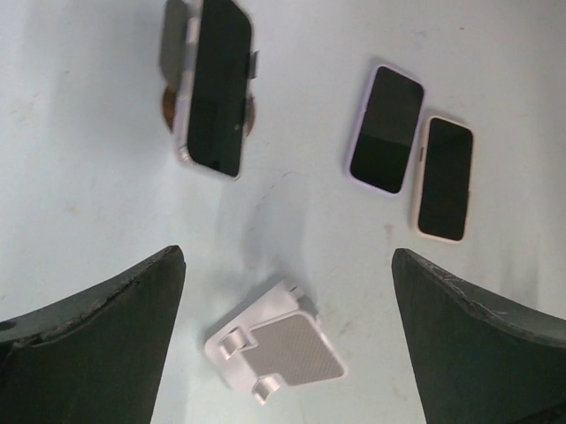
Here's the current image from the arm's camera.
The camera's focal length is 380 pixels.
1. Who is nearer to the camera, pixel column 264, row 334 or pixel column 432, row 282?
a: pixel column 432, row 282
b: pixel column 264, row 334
a
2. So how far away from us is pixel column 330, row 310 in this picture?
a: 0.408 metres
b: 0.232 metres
a
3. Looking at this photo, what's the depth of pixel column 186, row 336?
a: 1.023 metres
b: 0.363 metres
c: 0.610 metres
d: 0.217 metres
b
